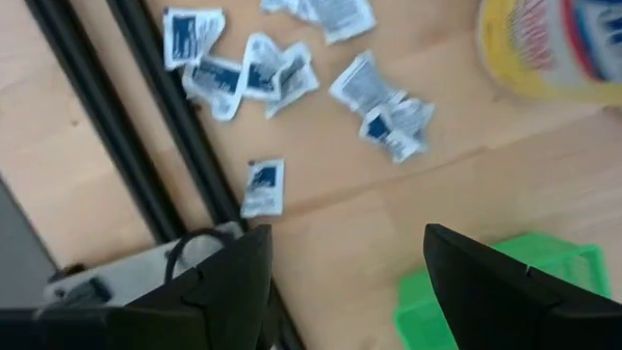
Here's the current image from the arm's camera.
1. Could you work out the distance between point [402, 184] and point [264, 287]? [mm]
around 208 millimetres
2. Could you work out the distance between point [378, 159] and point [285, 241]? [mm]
around 109 millimetres
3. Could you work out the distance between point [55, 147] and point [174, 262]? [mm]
around 142 millimetres
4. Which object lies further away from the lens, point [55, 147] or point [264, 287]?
point [55, 147]
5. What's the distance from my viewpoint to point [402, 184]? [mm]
around 281 millimetres
